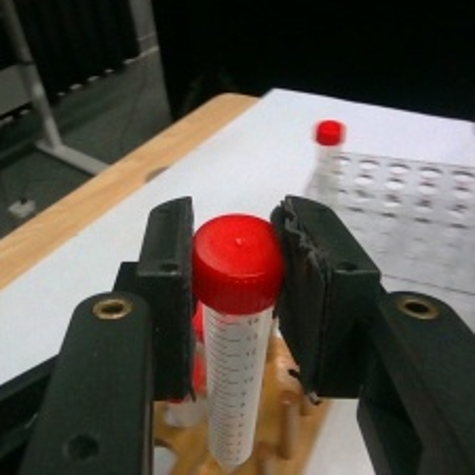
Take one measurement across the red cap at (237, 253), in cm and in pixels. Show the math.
Real size: about 2.0 cm
Edges: (237, 216), (237, 313)
Size in the image = 313 - 216 = 97 px
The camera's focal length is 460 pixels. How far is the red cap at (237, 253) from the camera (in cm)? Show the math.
Distance from the camera = focal length * real size / size in the image = 460 * 2.0 / 97 = 9.5 cm
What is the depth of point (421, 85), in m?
1.041
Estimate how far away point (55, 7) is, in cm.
221.5
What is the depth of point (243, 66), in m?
1.526
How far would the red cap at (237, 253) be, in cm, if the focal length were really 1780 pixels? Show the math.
Distance from the camera = focal length * real size / size in the image = 1780 * 2.0 / 97 = 36.7 cm
